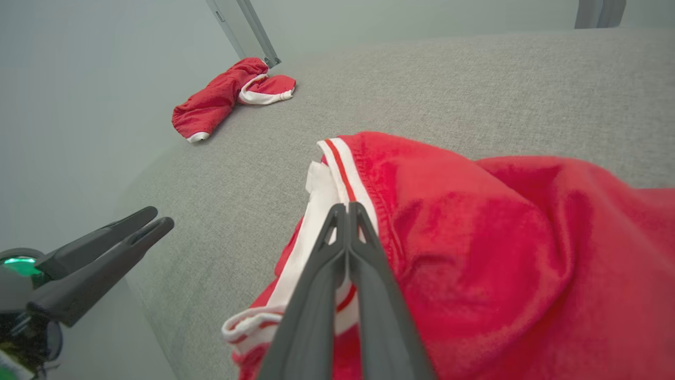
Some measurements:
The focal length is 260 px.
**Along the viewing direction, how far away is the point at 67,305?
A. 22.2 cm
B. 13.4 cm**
B

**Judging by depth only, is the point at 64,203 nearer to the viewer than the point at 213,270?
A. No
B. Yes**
A

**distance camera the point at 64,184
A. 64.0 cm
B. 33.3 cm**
A

